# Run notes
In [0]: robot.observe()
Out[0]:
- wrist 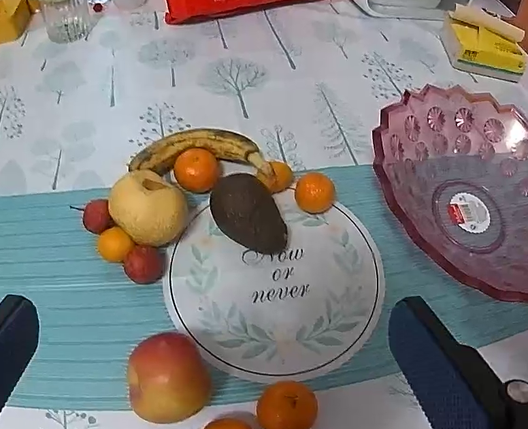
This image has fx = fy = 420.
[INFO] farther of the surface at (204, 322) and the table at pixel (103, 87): the table at pixel (103, 87)
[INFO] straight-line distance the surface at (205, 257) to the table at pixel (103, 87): 29.1 centimetres
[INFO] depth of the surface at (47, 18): 53.1 centimetres
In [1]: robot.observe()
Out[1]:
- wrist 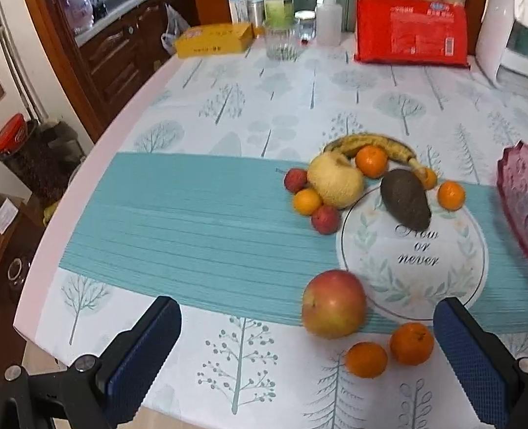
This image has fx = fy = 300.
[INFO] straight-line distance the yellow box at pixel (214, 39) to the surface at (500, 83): 69.6 centimetres
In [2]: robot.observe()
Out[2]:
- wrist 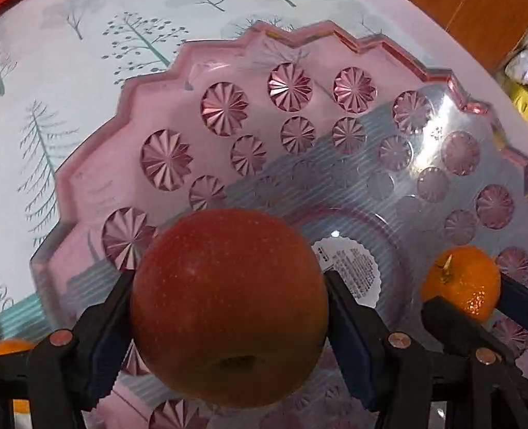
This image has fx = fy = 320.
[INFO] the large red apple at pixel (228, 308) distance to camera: 7.5 centimetres
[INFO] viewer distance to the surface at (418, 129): 18.6 centimetres
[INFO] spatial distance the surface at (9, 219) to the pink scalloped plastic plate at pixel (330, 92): 22.2 centimetres
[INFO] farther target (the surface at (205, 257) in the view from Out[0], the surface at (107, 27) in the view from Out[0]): the surface at (107, 27) in the view from Out[0]
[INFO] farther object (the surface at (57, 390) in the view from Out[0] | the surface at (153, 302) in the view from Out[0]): the surface at (153, 302) in the view from Out[0]
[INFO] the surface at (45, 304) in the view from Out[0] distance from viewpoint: 33.6 centimetres
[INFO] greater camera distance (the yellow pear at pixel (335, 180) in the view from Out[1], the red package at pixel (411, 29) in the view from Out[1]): the red package
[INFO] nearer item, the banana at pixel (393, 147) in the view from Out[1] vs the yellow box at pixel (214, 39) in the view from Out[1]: the banana
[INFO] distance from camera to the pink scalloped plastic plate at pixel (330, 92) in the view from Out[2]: 18.2 centimetres
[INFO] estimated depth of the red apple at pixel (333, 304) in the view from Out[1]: 25.1 centimetres
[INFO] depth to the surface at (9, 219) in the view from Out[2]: 15.7 centimetres
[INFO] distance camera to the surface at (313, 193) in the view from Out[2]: 19.0 centimetres
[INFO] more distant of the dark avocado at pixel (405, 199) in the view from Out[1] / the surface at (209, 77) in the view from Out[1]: the surface at (209, 77) in the view from Out[1]
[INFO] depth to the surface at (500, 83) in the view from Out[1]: 49.5 centimetres
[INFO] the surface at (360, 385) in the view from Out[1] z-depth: 25.6 centimetres
